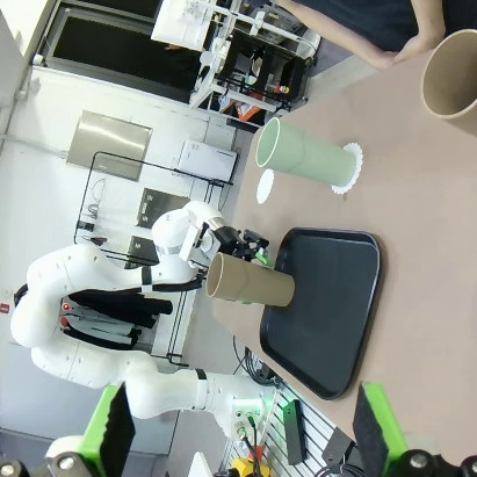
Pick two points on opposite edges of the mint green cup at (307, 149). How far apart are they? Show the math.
Physical span ≈ 7.1 cm
Edges: (301, 175), (311, 134)
Apparent span = √((311 − 301)² + (175 − 134)²) = 42 px
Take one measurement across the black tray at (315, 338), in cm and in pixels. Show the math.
Physical span ≈ 26.5 cm
Edges: (302, 381), (338, 231)
Apparent span = √((338 − 302)² + (381 − 231)²) = 154 px
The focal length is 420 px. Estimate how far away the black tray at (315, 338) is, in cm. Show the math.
Depth = focal length × physical span / apparent span = 420 × 26.5 / 154 = 72.3 cm
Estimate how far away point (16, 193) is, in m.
4.178
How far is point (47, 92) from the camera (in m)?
4.086
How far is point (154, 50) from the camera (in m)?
4.341
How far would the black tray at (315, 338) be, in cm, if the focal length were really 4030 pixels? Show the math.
Depth = focal length × physical span / apparent span = 4030 × 26.5 / 154 = 693.5 cm
